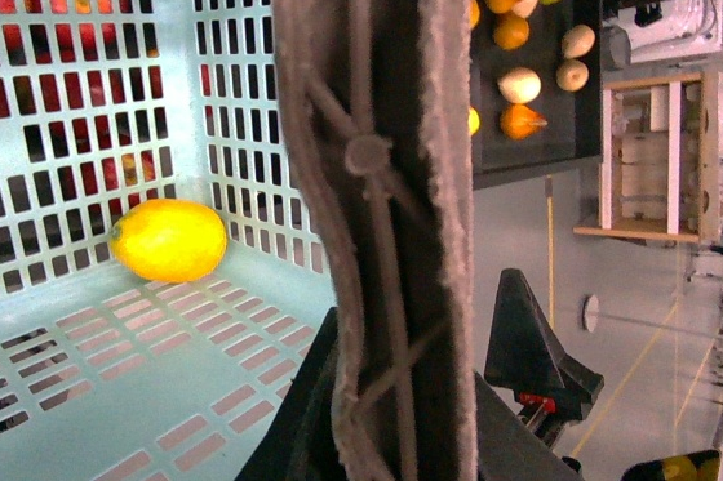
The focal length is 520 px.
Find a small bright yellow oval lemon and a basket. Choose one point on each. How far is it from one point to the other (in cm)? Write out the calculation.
Small bright yellow oval lemon: at (172, 241), depth ≈ 32.8 cm
Basket: at (94, 78), depth ≈ 31.8 cm
Offset in the image plane ≈ 11.2 cm
Depth offset = 32.8 - 31.8 = 1.0 cm
Straight-line distance = √(offset in the image plane² + depth offset²) = √(11.2² + 1.0²) = 11.2 cm
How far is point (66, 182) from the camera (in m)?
0.32
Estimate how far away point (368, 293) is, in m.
0.08
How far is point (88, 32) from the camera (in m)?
0.30
